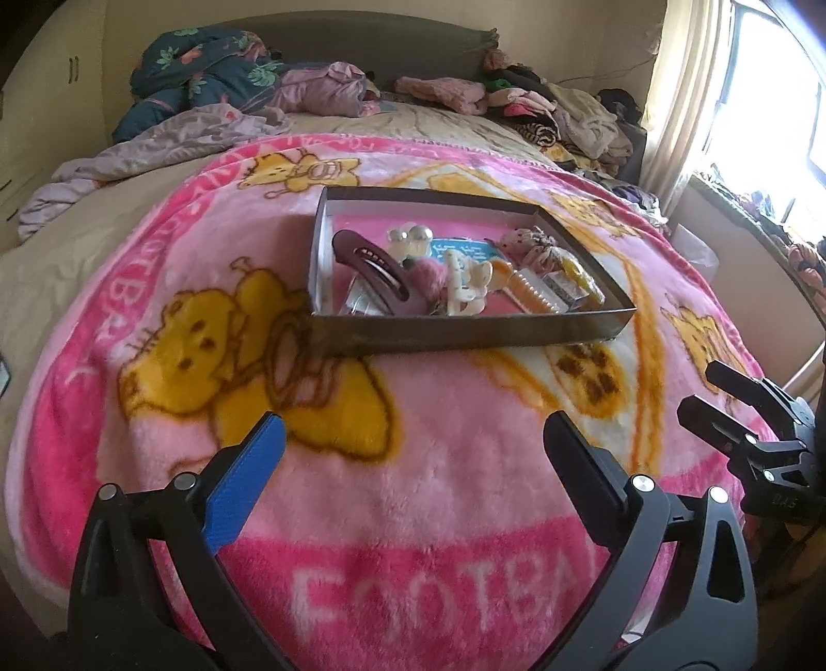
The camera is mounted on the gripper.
In this image, the depth of the pink pom-pom is roughly 25.2 centimetres.
To grasp the pink pom-pom, the gripper must open about 3.3 centimetres.
distance from the shallow brown cardboard tray @ (334, 334) to the pink blanket @ (414, 529) is roughly 13.2 centimetres
Given the pink blanket @ (414, 529) and the shallow brown cardboard tray, the farther one from the lens is the shallow brown cardboard tray.
